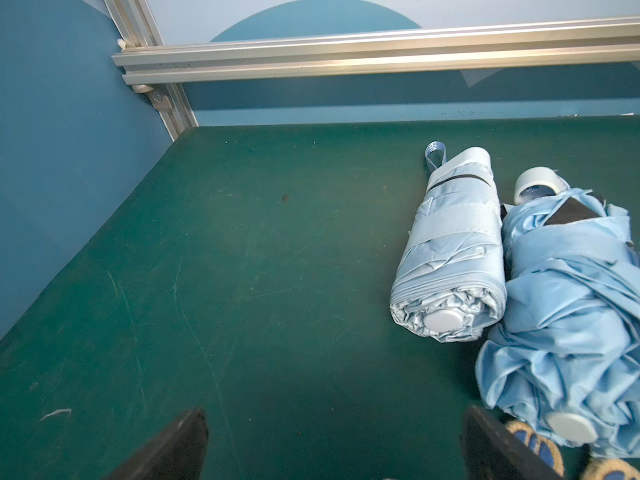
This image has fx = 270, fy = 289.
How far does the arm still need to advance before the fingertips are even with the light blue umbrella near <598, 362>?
15mm

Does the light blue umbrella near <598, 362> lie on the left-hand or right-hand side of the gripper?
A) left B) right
B

